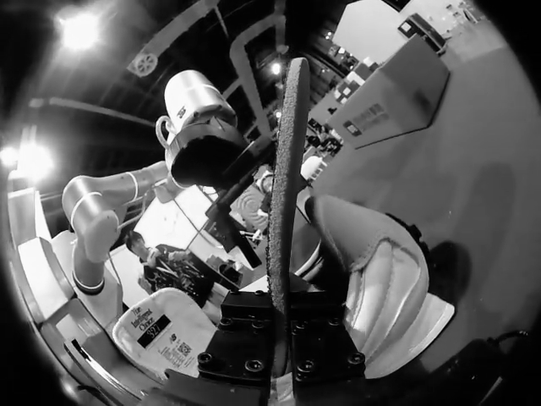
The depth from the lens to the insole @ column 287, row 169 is 7 centimeters.
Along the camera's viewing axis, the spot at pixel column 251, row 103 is 632 centimeters out.
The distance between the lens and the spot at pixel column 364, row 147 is 49 centimeters.
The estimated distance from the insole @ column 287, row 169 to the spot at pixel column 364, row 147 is 52 centimeters.
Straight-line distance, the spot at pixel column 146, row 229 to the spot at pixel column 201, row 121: 196 centimeters.
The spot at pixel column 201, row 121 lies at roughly 20 centimeters from the camera.
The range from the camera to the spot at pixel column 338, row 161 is 67 centimeters.
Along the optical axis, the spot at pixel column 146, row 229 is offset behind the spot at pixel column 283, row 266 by 146 centimeters.
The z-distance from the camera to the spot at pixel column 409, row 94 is 21 centimeters.
